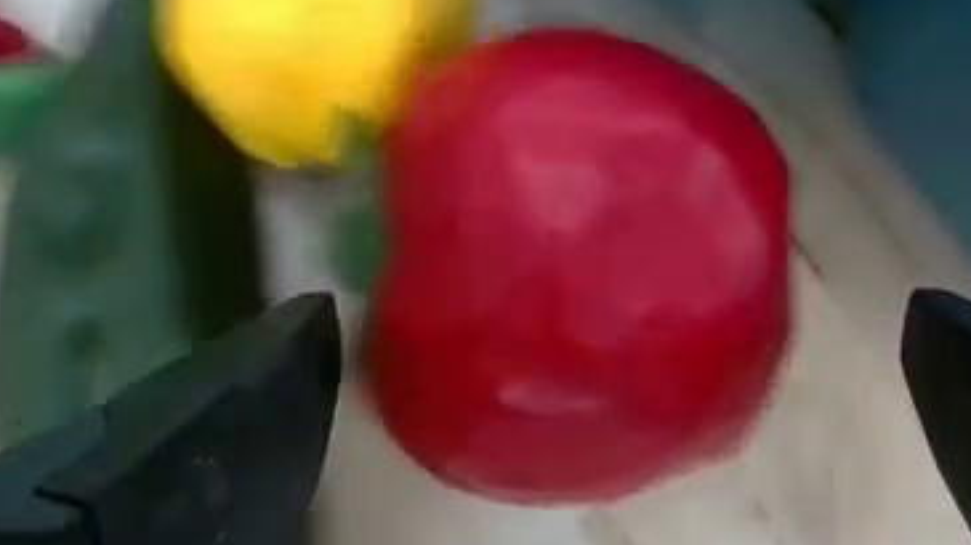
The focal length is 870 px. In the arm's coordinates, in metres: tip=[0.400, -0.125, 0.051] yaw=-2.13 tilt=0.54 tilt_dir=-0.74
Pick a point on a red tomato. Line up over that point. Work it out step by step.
Red tomato: pixel (575, 328)
Where the gripper would land: (630, 337)
Gap right in the image ≈ -0.008 m
Gap up in the image ≈ 0.001 m
Image right, in the arm's axes = (cos(yaw), sin(yaw)) = (cos(-2.13), sin(-2.13)) = (-0.531, -0.848)
Image up, in the arm's axes = (-sin(yaw), cos(yaw)) = (0.848, -0.531)
Move = gap right × image right + gap up × image up = -0.008 × (-0.531, -0.848) + 0.001 × (0.848, -0.531) = (0.005, 0.006) m
Target = tip + move = (0.400, -0.125) + (0.005, 0.006) = (0.405, -0.119) m
Length of the move = √(0.005² + 0.006²) = 0.008 m
Lined up already (within 0.02 m)? 0.008 < 0.02, so yes
